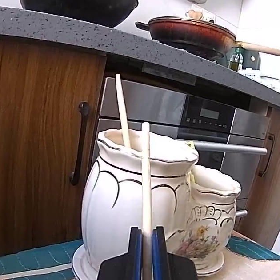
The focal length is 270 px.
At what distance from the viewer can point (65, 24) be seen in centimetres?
39.2

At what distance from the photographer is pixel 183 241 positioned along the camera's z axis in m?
0.231

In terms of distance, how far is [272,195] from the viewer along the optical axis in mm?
998

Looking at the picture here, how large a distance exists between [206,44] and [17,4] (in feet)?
2.214

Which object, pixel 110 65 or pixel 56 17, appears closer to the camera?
pixel 56 17

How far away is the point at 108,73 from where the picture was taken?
50.3 cm

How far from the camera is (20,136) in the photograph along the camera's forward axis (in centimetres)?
42.7

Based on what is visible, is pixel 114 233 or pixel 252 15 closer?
pixel 114 233

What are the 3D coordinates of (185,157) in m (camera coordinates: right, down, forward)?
(0.036, 0.014, 0.213)

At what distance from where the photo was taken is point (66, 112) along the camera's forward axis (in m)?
0.463

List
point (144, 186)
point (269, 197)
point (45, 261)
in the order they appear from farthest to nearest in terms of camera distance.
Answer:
1. point (269, 197)
2. point (45, 261)
3. point (144, 186)

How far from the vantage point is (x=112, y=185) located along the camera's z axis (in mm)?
200

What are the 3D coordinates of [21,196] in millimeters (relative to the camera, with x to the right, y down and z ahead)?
(-213, 97, 452)

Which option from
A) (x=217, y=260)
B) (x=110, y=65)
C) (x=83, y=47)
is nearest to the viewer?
(x=217, y=260)

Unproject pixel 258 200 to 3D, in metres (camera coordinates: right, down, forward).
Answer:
(0.440, 0.216, 0.935)

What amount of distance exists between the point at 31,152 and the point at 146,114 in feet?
0.784

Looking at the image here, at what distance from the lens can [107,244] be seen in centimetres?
20.4

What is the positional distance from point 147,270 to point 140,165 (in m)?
0.096

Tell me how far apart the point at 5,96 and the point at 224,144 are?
0.507m

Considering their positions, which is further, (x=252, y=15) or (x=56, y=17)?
(x=252, y=15)

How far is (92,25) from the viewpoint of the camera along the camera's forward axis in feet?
1.374

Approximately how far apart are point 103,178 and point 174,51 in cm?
38.8

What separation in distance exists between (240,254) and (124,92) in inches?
13.75
